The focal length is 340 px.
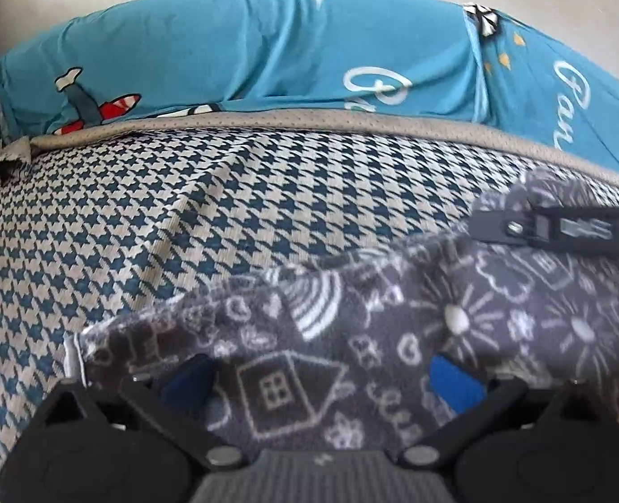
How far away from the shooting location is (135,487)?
4.4cm

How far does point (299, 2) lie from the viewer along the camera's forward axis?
0.293 meters

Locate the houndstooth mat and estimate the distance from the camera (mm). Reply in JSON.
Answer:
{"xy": [181, 220], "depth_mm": 229}

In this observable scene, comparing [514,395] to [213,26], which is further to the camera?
[213,26]

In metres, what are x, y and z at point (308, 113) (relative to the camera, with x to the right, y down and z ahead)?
(-0.002, -0.147, 0.337)

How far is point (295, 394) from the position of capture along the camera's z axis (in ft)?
0.408

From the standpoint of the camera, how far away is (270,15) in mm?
299

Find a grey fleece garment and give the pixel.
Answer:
(360, 328)

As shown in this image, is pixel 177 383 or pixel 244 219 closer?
pixel 177 383

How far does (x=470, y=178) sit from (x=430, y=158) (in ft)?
0.146

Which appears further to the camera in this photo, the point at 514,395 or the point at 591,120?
the point at 591,120

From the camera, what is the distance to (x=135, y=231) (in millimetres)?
229

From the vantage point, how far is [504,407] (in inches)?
2.63

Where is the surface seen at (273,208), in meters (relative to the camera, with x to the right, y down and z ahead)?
(-0.027, -0.032, 0.248)

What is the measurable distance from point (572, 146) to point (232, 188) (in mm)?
453

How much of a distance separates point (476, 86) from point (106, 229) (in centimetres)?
40.5

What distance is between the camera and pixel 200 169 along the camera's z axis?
0.280 meters

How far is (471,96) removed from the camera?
33.5 cm

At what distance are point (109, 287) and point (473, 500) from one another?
0.222 meters
